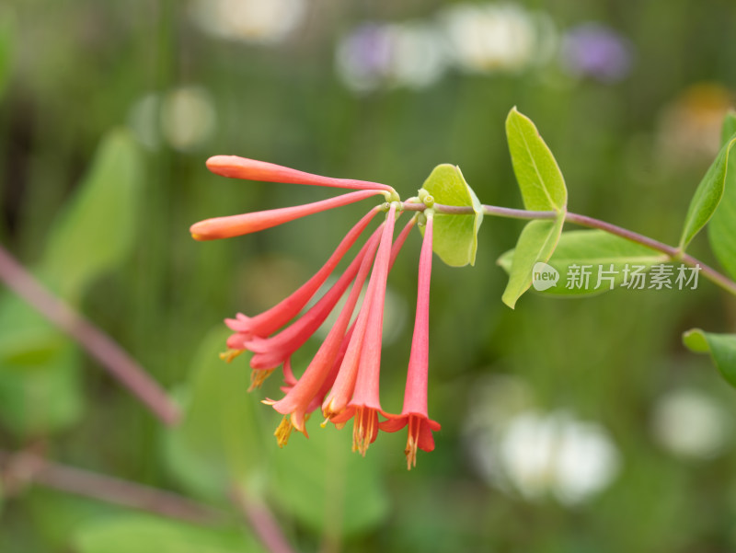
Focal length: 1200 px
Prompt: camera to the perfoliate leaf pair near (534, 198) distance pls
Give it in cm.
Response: 22.1

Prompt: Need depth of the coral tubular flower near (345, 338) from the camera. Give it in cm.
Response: 22.3

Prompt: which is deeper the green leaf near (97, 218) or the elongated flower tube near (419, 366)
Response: green leaf

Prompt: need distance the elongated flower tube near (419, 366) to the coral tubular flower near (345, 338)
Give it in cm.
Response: 1.9

